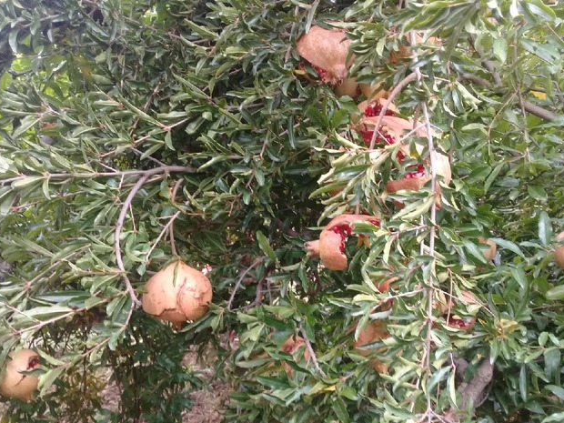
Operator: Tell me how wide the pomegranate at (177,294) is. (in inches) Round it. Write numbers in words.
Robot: Three inches.
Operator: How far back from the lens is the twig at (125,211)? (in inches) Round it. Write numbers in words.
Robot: Thirty-eight inches.
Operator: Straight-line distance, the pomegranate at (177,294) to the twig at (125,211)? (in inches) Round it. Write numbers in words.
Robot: Five inches.
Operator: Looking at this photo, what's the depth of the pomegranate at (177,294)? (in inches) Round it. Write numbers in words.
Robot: Thirty-nine inches.
